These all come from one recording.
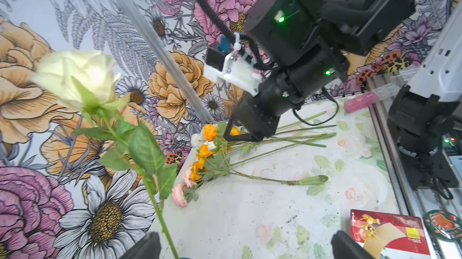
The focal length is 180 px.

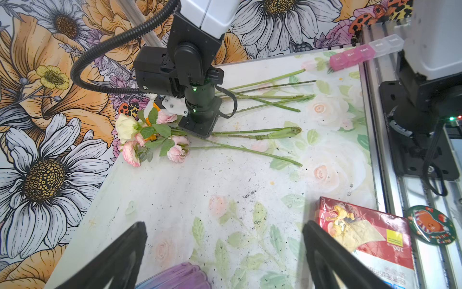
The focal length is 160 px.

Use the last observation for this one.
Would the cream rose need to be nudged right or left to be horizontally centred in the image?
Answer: Left.
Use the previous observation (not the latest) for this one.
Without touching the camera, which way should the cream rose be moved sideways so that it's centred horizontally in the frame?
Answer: Right.
